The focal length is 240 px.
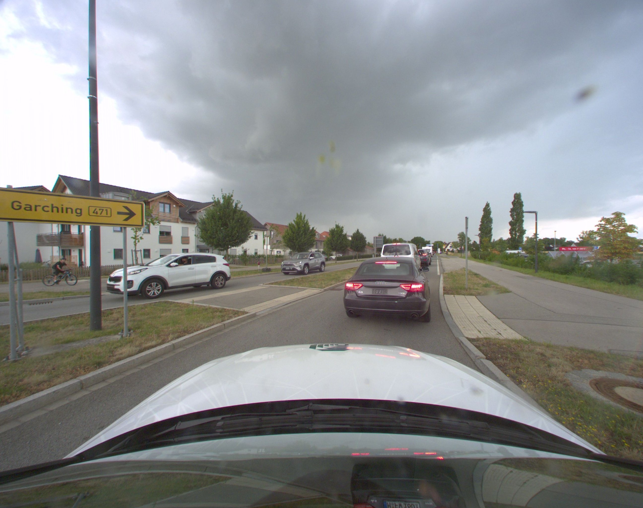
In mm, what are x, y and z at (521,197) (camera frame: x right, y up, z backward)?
(52644, 14742, -64936)

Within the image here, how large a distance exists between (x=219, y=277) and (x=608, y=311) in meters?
12.6

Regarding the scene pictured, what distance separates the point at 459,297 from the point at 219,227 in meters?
17.5

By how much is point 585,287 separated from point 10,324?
57.6ft

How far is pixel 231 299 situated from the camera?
8097 mm

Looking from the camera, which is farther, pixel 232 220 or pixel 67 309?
pixel 232 220

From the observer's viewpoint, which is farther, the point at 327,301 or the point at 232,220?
the point at 232,220

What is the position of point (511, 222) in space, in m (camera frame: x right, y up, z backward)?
(51.61, 8.34, -66.76)

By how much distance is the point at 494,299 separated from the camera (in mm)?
7008

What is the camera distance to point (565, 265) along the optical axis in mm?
19487

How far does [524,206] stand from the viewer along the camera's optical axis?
6528cm

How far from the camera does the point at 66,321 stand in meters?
5.37

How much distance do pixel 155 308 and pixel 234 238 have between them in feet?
44.9

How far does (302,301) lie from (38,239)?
133 feet

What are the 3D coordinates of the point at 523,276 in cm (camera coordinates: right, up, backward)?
(1153, -137, -1406)

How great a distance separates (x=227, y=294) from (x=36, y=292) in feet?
33.5

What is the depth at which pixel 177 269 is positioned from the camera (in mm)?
9324

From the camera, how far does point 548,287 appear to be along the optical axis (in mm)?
9480

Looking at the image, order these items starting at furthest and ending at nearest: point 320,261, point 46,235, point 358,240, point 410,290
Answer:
point 358,240
point 46,235
point 320,261
point 410,290

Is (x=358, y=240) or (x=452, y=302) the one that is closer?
(x=452, y=302)

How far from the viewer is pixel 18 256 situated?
27.7m

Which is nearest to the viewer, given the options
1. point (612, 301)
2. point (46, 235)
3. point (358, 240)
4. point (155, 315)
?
point (155, 315)

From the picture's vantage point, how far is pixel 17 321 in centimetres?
575
